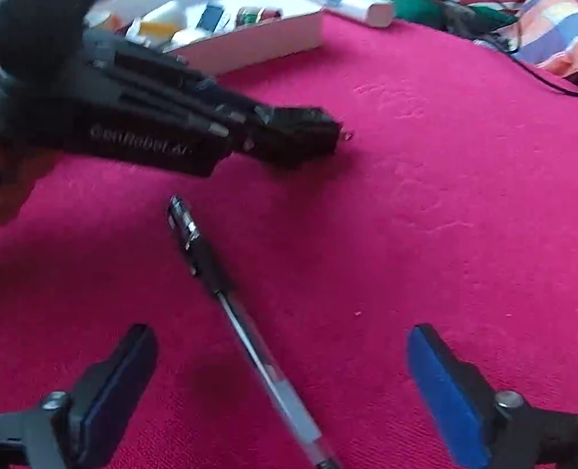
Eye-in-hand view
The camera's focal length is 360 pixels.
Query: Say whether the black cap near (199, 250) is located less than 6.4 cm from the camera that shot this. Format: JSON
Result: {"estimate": false}
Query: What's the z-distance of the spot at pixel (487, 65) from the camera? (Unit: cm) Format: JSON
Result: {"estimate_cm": 31.5}
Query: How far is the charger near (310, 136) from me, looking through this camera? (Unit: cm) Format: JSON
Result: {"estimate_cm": 19.2}
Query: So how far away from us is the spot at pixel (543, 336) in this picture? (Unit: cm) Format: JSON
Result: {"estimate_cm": 13.4}
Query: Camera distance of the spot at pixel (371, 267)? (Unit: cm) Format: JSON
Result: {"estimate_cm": 16.2}
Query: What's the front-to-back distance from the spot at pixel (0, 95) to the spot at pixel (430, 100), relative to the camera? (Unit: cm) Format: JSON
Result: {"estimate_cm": 18.1}
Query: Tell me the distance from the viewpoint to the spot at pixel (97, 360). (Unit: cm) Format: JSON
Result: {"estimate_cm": 13.1}
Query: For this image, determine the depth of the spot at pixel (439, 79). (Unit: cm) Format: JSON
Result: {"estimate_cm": 28.5}
